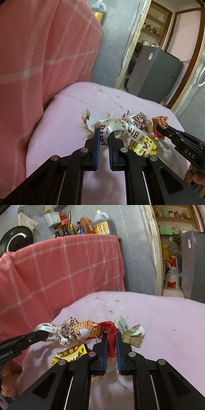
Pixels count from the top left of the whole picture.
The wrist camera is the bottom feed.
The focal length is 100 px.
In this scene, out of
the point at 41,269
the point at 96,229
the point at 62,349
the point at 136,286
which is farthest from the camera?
the point at 136,286

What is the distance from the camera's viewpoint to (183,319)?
0.472ft

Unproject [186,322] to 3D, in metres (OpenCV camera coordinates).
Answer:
(0.164, 0.028, 0.136)

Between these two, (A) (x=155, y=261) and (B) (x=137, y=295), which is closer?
(B) (x=137, y=295)

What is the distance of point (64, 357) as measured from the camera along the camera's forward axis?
12.6 cm

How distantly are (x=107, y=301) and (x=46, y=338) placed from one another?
190 millimetres

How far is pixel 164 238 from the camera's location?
968 mm

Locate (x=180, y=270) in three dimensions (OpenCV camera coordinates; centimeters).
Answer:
(113.8, -56.4, 101.0)

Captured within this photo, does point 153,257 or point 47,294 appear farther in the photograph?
point 153,257

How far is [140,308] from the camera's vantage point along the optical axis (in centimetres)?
22.4

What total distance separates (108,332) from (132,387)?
0.249 feet

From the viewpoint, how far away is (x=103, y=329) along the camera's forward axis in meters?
0.11

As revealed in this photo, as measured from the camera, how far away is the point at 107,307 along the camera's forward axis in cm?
25.4

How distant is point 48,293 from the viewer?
0.864 ft

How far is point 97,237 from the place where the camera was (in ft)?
1.15

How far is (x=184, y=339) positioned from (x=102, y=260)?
428 millimetres

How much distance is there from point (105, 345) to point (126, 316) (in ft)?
0.45
